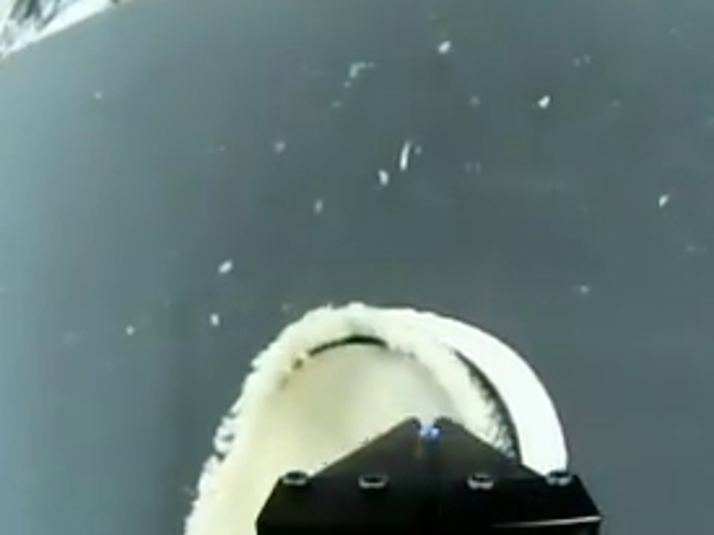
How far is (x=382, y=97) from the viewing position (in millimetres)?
168

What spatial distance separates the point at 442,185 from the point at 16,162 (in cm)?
24.8

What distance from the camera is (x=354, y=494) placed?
84 millimetres

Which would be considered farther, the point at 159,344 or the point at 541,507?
the point at 159,344

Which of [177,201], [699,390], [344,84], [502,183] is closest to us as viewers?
[699,390]

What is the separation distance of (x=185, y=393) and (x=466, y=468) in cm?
12.5

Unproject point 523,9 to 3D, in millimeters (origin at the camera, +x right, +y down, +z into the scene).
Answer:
(50, -80, 151)

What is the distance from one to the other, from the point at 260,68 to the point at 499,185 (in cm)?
10.1

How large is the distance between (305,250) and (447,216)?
0.153 feet

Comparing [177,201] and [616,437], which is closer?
[616,437]

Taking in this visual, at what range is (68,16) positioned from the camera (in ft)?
4.769

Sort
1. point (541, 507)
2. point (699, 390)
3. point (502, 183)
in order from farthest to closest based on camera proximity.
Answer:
point (502, 183) > point (699, 390) > point (541, 507)

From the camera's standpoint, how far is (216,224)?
0.619 feet

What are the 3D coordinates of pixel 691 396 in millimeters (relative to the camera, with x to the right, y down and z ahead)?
(84, 34, 118)

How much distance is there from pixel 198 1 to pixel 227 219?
107 mm

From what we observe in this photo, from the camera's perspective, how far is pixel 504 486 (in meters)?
0.084

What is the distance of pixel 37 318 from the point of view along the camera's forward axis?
23.3 cm

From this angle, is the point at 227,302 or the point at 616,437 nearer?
the point at 616,437

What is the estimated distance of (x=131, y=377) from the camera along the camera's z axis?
19.9cm

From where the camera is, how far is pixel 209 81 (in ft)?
0.665

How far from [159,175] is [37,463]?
0.155 metres

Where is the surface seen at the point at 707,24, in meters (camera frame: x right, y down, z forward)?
(0.101, -0.071, 0.126)

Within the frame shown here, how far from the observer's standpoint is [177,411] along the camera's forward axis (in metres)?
0.186
